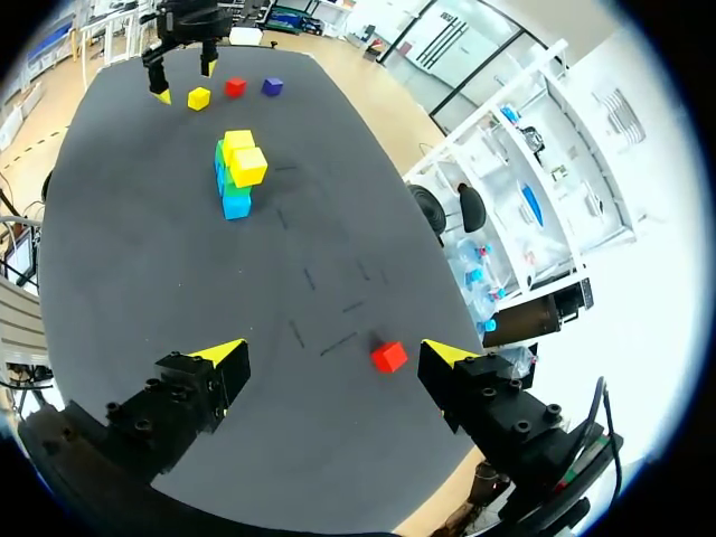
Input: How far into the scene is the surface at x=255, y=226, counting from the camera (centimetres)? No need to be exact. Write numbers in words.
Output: Twenty-nine centimetres.
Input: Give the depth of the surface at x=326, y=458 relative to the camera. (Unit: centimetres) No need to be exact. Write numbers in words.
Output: Twenty-two centimetres.
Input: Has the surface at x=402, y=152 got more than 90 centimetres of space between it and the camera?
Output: Yes.
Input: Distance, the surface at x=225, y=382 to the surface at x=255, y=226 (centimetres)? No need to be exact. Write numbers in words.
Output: Twenty-four centimetres.
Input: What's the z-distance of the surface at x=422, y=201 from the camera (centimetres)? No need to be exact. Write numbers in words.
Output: One hundred seventeen centimetres.
